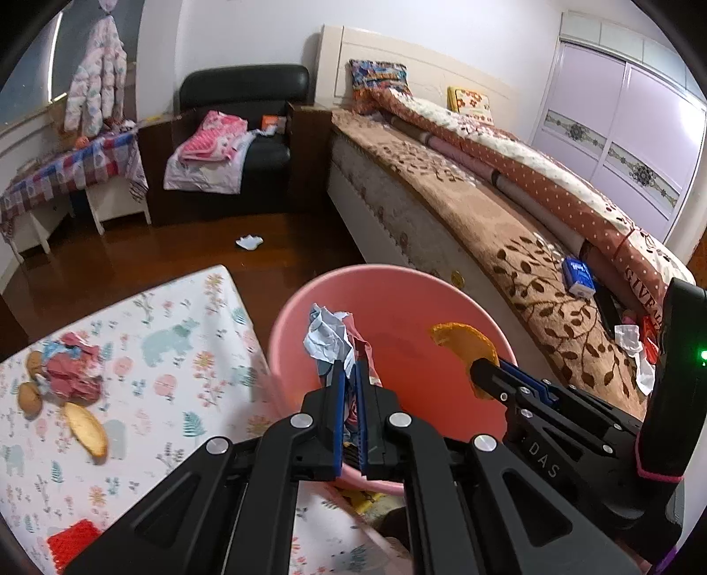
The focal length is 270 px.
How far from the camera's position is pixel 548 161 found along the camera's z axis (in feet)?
1.619

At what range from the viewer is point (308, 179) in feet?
3.961

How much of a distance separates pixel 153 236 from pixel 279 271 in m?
0.734

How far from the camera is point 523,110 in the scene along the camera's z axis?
5.685 feet

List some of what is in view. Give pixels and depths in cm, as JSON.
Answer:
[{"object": "crumpled blue-and-red wrapper", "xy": [329, 339], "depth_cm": 12.8}, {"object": "pink bin", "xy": [398, 292], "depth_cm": 30.6}, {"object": "peel", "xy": [464, 350], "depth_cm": 17.5}, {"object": "animal-print cloth", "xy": [177, 336], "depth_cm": 22.5}, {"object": "bed", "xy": [508, 212], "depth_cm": 53.0}]

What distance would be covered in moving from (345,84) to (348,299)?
1.721m

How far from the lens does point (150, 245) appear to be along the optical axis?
3.364 ft

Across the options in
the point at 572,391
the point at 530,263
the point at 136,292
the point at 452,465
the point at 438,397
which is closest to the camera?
the point at 452,465

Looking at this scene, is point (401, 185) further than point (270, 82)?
No

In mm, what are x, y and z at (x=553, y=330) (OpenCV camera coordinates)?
(301, 45, 321)

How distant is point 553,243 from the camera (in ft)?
1.528

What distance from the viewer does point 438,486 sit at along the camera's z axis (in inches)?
1.94

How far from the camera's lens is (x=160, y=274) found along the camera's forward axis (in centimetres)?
92.2

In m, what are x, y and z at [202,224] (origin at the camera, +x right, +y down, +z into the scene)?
(-0.735, -0.371, 1.164)

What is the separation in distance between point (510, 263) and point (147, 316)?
0.520m

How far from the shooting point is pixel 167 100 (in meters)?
1.061

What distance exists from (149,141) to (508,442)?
1413mm

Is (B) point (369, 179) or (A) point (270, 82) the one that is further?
(A) point (270, 82)
